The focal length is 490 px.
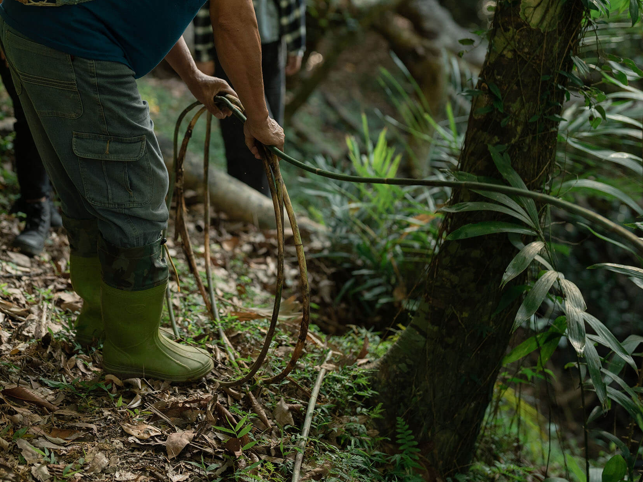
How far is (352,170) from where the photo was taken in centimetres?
452

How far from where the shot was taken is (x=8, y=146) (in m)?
3.15

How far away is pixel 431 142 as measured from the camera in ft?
9.54

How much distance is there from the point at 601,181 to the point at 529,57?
1.20 m

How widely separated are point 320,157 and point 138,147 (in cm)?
231

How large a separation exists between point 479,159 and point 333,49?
4.55 m

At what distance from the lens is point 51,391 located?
1573 mm

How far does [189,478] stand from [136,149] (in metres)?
0.94

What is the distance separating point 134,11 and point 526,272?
56.3 inches

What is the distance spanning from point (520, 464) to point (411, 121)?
2.21 meters

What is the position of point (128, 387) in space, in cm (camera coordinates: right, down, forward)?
(-65, 49, 167)

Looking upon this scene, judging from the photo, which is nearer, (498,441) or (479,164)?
(479,164)

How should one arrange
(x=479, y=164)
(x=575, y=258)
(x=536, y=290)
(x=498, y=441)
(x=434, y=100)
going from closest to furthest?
(x=536, y=290) → (x=479, y=164) → (x=498, y=441) → (x=575, y=258) → (x=434, y=100)

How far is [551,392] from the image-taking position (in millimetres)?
4268

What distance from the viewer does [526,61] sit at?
1.51m

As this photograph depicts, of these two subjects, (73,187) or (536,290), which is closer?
(536,290)

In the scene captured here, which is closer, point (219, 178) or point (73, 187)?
point (73, 187)

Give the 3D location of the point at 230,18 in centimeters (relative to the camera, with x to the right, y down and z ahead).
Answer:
(-24, -59, 131)

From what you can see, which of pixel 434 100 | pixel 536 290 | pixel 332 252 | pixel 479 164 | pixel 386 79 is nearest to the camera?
pixel 536 290

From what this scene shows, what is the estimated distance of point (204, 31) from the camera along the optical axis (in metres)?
3.15

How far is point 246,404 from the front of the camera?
65.9 inches

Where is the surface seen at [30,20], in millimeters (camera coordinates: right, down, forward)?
(-754, -571, 1301)

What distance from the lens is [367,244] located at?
9.91 ft
